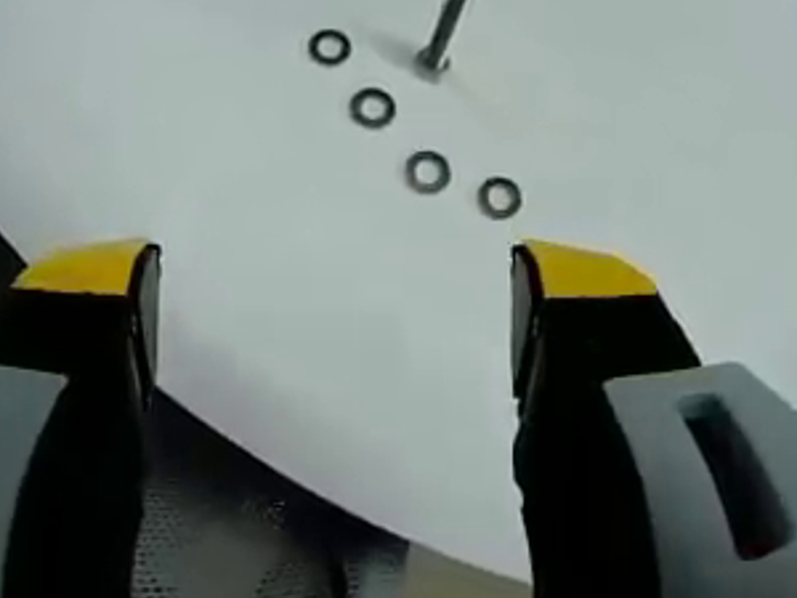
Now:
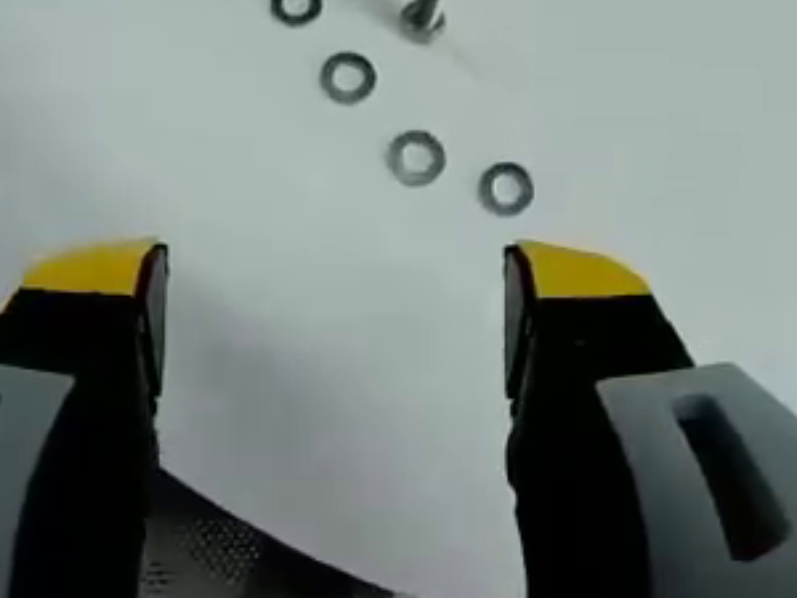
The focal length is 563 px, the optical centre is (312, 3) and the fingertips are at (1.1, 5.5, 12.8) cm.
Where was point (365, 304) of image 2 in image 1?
[385, 290]
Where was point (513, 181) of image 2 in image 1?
[505, 192]
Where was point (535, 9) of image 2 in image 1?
[526, 53]
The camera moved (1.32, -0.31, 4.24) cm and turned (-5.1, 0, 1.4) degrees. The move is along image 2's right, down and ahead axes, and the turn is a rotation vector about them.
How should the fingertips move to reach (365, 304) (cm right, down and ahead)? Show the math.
Same point in image 1: (385, 290)
Lens distortion: large, but it mostly cancels out here
With the camera's turn undone = (385, 290) rotated by (5.1, 0, -1.4) degrees = (388, 228)
Shift in y = 228 - 304 = -76 px
Pixels from centre = 228 - 3 = 225 px
Depth = (focal length · move down - pixels from centre · move ahead) / shift = (563 · (-0.31) - 225 · 4.24) / (-76) = (-174.53 - 954) / (-76) = -1128.53 / (-76) = 14.8 cm
Right of the camera ≈ 1.5 cm
Down from the camera ≈ 8.8 cm
Offset = (right, down, depth) - fingertips = (1.5, 8.8, 14.8) - (1.1, 5.5, 12.8) = (0.4, 3.3, 2.0) cm
Would the fingertips close on that exact spot? no
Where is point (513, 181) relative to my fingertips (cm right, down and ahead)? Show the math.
Same point in image 1: (505, 192)
Lens distortion: too large to triangulate
Estimated depth ≈ 17.5 cm
Right of the camera ≈ 6.8 cm
Down from the camera ≈ 6.0 cm
Offset = (right, down, depth) - fingertips = (6.8, 6.0, 17.5) - (1.1, 5.5, 12.8) = (5.7, 0.5, 4.7) cm
Would the fingertips close on that exact spot? no
